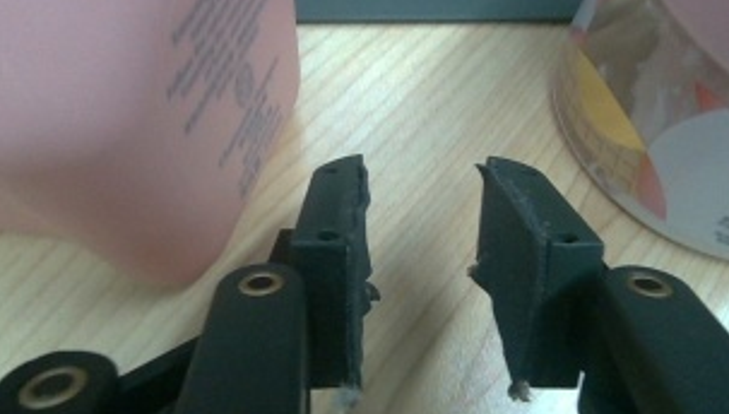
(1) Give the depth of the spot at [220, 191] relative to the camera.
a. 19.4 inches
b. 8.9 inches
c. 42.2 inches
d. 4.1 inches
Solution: d. 4.1 inches
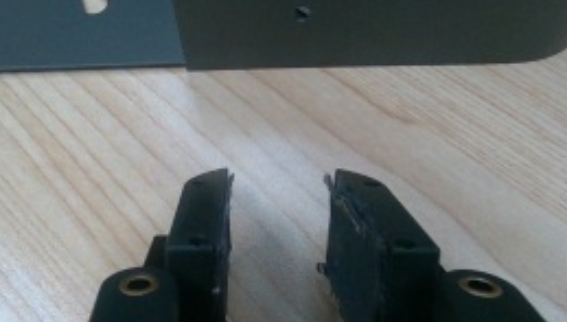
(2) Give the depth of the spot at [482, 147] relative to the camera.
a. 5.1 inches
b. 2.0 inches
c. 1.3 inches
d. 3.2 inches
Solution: a. 5.1 inches
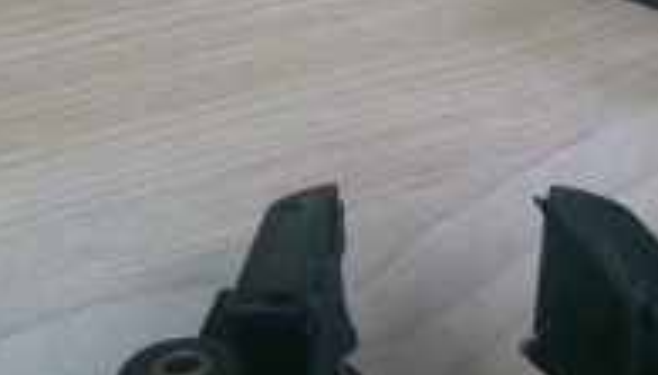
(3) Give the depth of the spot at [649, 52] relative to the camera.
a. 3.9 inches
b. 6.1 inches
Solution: b. 6.1 inches
